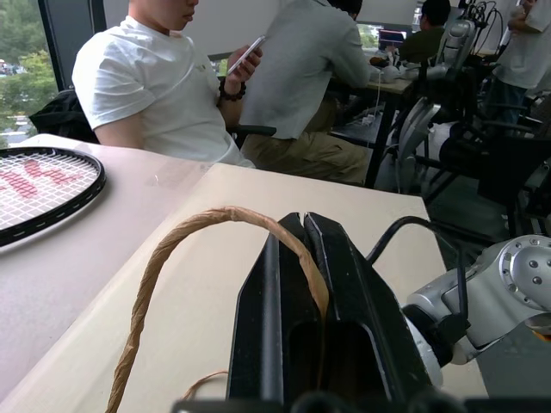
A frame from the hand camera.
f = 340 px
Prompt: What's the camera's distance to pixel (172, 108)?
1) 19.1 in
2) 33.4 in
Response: 2

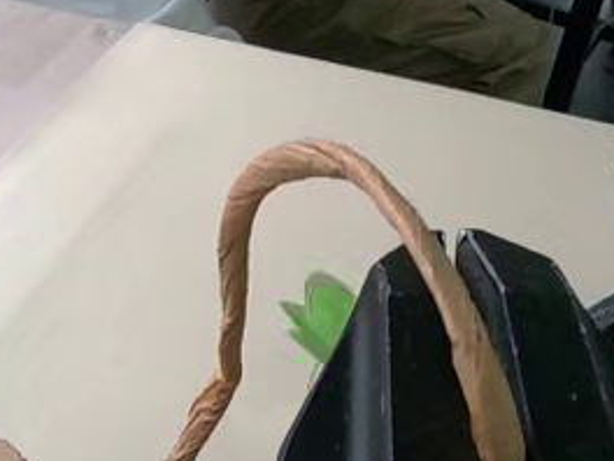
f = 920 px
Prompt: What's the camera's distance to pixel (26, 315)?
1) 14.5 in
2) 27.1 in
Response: 1

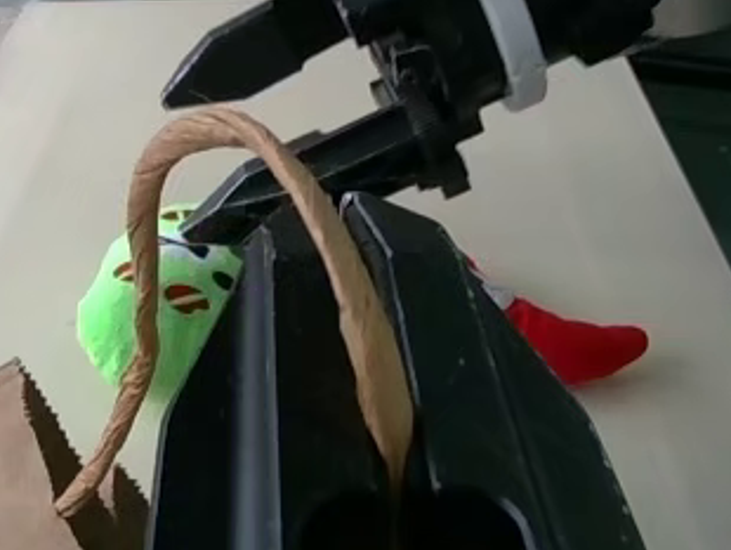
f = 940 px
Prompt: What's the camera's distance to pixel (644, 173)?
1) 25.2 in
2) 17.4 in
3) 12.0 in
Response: 2

